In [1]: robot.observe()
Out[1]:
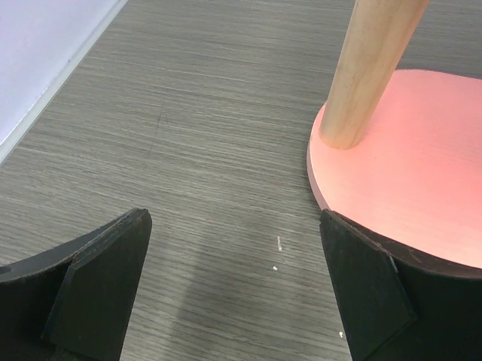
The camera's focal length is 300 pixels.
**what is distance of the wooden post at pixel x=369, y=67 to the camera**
about 0.153 meters

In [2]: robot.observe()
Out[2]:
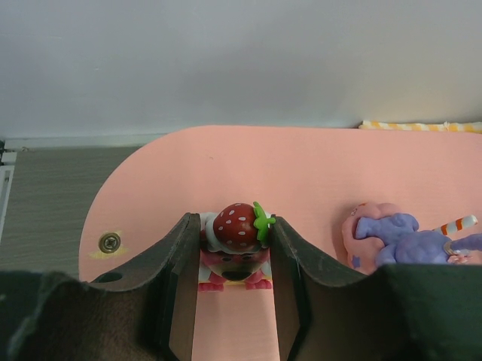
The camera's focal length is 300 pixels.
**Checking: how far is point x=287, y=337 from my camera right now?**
about 0.089 meters

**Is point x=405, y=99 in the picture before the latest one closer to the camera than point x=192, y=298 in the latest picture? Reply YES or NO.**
NO

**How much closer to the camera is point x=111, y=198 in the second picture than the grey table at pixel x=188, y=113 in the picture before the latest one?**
0.078 meters

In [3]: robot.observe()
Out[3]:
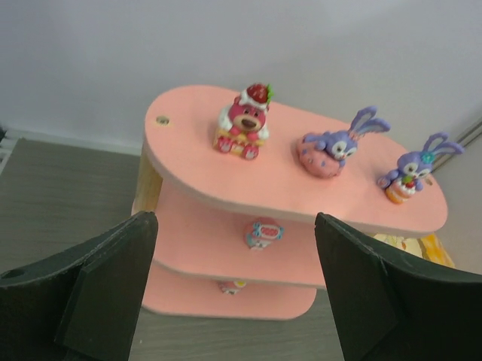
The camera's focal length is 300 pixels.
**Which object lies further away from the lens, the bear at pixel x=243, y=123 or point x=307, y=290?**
point x=307, y=290

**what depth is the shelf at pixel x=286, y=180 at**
about 0.305 meters

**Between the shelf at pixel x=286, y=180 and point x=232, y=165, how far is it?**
about 0.059 meters

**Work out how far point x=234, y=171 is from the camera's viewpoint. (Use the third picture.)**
about 0.289 meters

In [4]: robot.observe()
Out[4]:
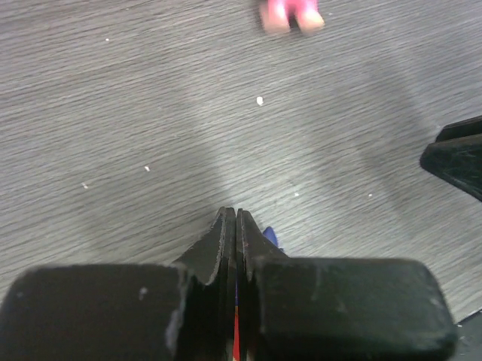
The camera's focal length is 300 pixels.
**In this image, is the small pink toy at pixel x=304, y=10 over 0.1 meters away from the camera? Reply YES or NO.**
YES

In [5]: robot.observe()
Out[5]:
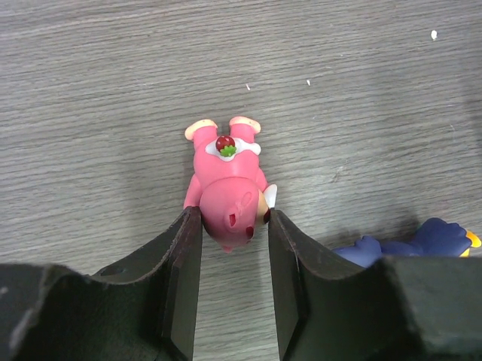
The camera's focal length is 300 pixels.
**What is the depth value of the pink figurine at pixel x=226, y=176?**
about 0.140 meters

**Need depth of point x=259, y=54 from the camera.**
about 0.166 meters

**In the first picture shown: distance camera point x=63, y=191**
about 0.238 meters

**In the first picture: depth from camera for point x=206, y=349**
about 0.177 meters

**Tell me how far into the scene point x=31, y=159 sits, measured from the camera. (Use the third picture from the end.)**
about 0.620 meters

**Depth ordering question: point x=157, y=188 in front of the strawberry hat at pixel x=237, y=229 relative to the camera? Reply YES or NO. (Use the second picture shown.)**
NO

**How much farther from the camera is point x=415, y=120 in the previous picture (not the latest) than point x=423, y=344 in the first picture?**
0.138 meters

